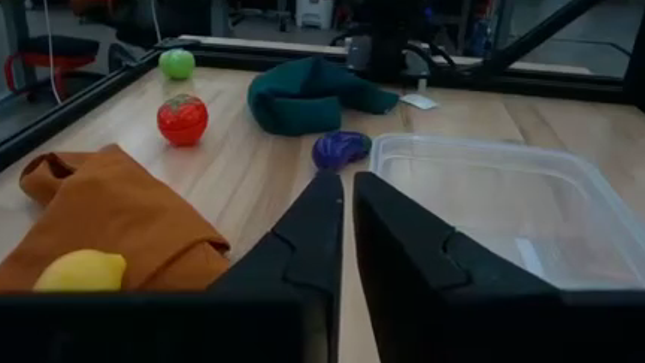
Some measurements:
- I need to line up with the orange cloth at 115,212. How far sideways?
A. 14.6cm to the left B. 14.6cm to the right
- A. 14.6cm to the left
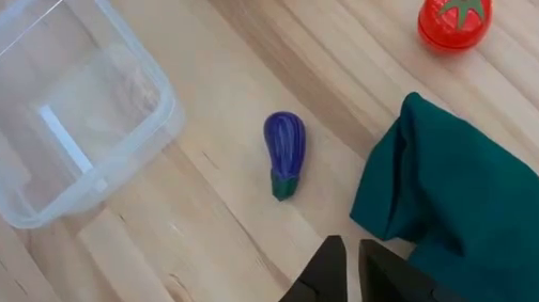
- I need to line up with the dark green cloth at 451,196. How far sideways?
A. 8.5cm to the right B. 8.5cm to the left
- A. 8.5cm to the right
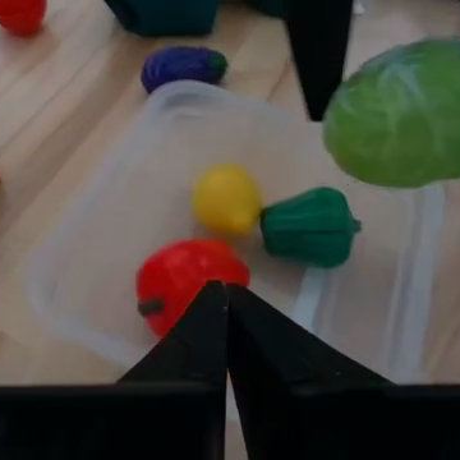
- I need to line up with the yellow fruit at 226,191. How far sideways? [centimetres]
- 1.3cm to the right
